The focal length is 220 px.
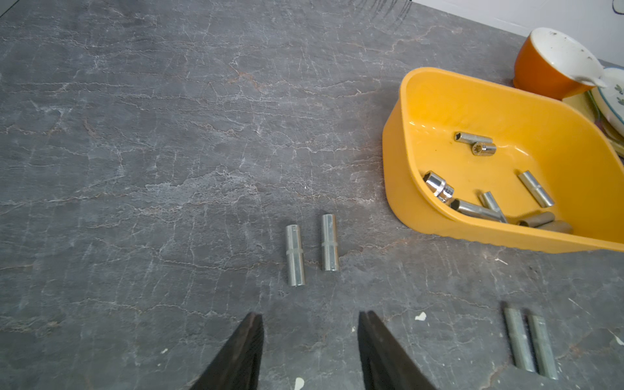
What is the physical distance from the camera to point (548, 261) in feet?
0.802

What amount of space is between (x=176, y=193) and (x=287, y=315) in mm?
140

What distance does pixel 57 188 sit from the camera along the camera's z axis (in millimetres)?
183

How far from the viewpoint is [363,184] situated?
0.238 meters

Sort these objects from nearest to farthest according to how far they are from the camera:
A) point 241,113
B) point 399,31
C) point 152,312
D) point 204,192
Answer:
point 152,312
point 204,192
point 241,113
point 399,31

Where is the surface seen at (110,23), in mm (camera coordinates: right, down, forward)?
(-240, -196, 263)

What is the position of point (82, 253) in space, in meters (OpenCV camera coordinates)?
(-0.176, 0.041, 0.168)

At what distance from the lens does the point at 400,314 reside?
0.193 m

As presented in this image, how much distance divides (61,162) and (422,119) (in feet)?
1.232

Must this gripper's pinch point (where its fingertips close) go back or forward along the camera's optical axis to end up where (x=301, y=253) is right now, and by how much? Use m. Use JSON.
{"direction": "forward", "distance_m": 0.092}

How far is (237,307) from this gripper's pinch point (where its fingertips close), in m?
0.101

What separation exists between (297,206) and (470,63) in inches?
15.72

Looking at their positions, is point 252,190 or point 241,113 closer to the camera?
point 252,190

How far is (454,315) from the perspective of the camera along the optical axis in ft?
0.660

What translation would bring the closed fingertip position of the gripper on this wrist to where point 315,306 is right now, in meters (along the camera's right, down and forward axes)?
(0.005, 0.035, 0.088)

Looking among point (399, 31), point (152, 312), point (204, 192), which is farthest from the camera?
point (399, 31)

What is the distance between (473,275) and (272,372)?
208mm

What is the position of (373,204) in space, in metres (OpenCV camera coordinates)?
(0.068, 0.007, 0.231)

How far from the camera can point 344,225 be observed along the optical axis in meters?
0.216

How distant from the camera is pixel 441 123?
0.278 m

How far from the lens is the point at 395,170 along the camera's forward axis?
204 millimetres

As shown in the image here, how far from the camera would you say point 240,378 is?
6.6 centimetres

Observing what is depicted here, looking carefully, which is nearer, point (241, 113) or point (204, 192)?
point (204, 192)

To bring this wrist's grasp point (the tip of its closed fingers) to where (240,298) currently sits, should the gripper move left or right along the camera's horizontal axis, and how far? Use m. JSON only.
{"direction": "left", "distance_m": 0.055}

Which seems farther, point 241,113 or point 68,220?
point 241,113

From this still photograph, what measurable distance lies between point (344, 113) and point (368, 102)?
0.043 metres

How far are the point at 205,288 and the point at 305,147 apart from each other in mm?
159
